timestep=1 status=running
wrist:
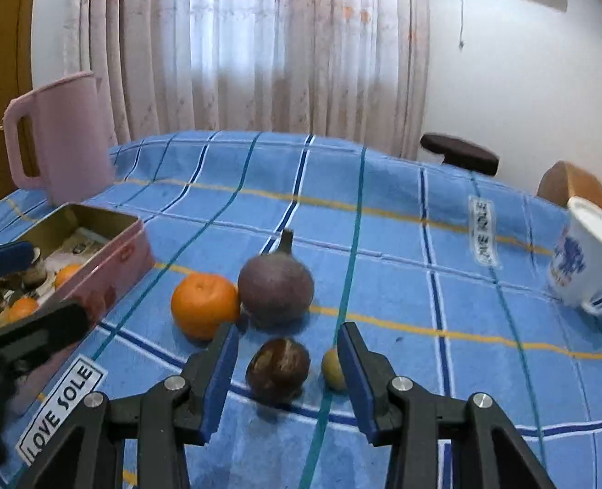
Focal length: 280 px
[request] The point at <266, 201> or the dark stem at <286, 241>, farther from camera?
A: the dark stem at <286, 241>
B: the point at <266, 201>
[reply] B
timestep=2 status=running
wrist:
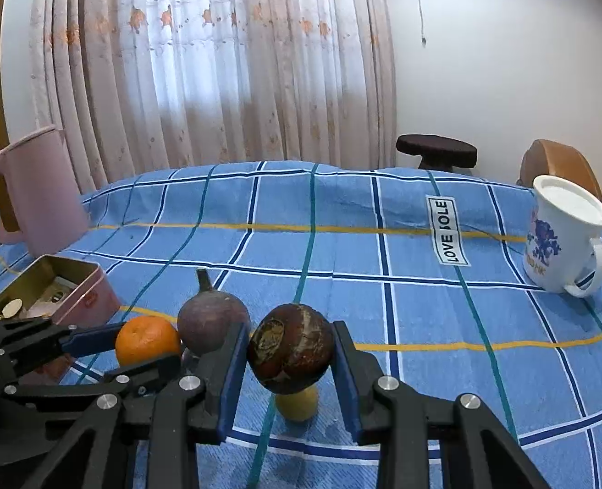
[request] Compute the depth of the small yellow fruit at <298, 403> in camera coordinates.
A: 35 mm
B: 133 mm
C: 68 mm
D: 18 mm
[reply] B
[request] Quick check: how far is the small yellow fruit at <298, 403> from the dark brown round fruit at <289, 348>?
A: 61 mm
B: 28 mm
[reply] A
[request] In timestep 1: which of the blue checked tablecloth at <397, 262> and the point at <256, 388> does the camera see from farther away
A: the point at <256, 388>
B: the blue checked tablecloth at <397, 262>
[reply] B
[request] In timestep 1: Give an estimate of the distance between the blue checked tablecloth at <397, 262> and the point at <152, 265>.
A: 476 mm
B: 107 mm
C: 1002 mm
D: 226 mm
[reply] D
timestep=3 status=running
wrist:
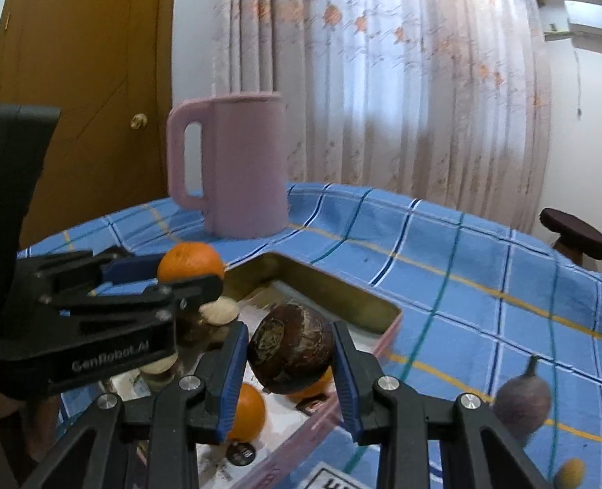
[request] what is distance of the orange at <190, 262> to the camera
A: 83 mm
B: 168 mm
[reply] B
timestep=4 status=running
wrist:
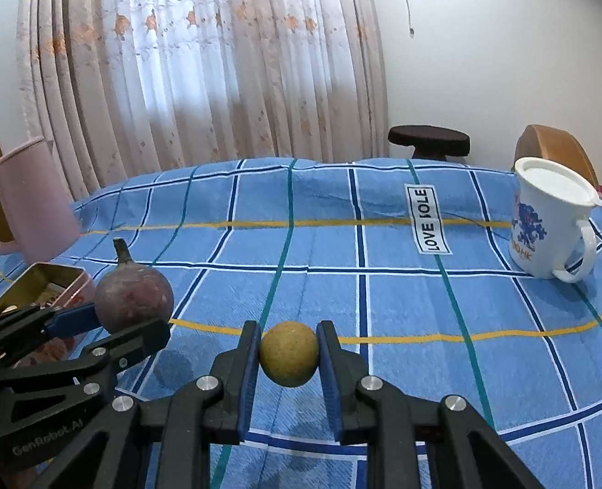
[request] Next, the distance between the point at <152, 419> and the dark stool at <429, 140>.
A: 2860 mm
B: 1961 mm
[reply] B
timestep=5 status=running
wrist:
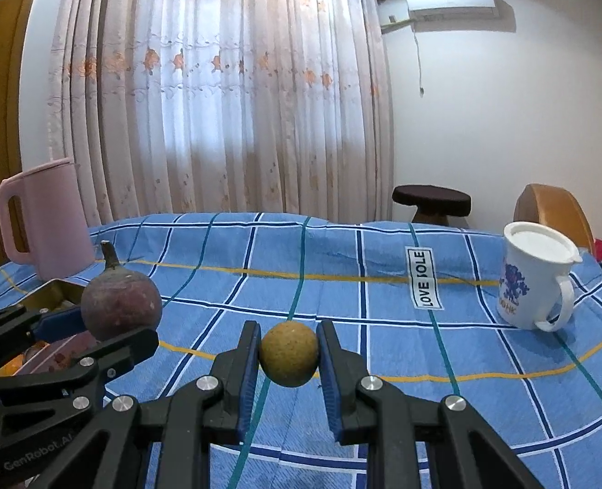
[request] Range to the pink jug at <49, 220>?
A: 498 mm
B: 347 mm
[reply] B
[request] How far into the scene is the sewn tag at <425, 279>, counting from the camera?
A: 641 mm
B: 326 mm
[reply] B
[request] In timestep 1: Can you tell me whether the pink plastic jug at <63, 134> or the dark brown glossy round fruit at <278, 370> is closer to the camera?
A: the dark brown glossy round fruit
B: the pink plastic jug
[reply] A
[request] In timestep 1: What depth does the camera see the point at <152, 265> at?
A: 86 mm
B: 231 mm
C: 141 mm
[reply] B
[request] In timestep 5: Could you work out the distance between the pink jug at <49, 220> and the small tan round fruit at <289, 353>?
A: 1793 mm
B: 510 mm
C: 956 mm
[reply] B
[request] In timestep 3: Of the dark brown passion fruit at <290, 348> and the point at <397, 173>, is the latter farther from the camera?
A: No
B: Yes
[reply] B
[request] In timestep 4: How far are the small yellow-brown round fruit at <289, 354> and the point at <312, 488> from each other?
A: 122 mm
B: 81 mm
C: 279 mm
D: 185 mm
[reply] B
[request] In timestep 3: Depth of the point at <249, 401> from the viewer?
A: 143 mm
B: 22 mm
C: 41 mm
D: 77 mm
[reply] A
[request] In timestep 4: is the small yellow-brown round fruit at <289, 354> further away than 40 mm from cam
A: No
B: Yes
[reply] B
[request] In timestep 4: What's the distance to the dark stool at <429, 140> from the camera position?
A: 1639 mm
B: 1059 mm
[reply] A
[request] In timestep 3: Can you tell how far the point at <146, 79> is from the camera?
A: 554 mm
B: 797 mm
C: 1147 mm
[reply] B
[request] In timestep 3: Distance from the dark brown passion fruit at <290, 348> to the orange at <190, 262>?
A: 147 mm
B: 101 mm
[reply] B
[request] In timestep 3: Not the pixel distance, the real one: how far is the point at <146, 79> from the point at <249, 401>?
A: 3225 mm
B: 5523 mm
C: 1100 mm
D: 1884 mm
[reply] C
